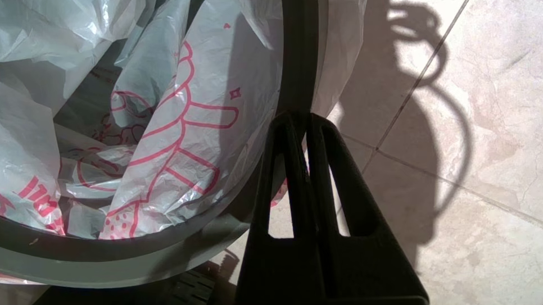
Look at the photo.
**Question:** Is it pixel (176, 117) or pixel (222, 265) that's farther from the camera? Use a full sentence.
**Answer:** Given pixel (176, 117) and pixel (222, 265), the farther one from the lens is pixel (222, 265).

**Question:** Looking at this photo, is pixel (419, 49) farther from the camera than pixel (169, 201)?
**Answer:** yes

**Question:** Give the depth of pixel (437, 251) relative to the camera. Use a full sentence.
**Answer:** Measured from the camera, pixel (437, 251) is 46.9 cm away.

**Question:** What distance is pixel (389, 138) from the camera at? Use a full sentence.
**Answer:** The distance from the camera to pixel (389, 138) is 40.4 cm.

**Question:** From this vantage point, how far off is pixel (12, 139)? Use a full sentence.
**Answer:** From the lens, pixel (12, 139) is about 19.4 cm away.

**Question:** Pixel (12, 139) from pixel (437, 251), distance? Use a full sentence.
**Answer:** The estimated distance from pixel (437, 251) to pixel (12, 139) is 46.7 cm.

